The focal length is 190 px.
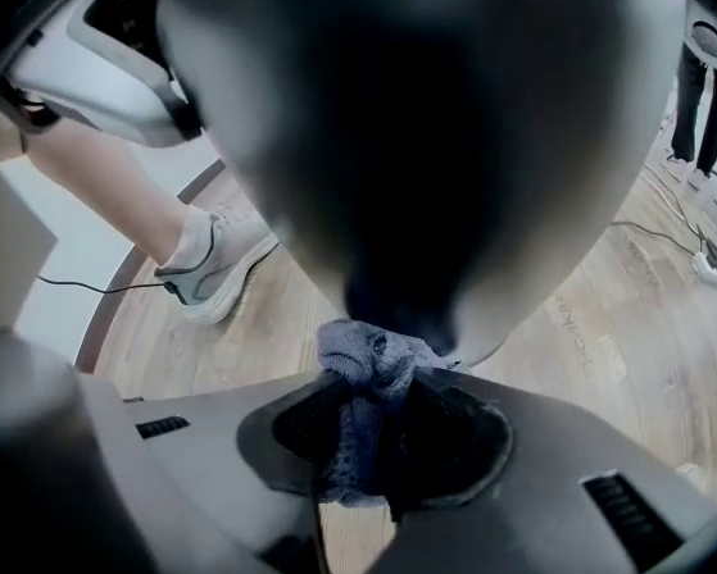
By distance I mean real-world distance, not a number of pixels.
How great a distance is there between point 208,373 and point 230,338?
0.216 feet

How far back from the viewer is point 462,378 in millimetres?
77

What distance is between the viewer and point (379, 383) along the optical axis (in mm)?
95

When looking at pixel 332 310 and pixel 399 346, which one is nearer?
pixel 399 346

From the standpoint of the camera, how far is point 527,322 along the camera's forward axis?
0.172 m

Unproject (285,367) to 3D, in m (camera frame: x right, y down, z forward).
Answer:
(-0.092, 0.100, 0.231)

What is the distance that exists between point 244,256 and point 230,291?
0.222 ft

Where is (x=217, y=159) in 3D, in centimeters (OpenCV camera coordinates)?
(-99.6, -84.6, 102.1)

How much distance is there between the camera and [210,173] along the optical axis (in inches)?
39.05

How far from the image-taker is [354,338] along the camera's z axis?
0.104 metres

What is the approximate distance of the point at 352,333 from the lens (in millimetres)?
105

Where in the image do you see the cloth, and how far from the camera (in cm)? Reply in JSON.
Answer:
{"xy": [366, 363], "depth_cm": 10.0}

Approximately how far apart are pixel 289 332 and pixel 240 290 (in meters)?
0.130

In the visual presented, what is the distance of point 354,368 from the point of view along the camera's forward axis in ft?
0.329

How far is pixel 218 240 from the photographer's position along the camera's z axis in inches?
9.80

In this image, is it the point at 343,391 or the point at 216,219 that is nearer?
the point at 343,391

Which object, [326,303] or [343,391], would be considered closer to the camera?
[343,391]

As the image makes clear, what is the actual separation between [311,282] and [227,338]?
6.43 inches
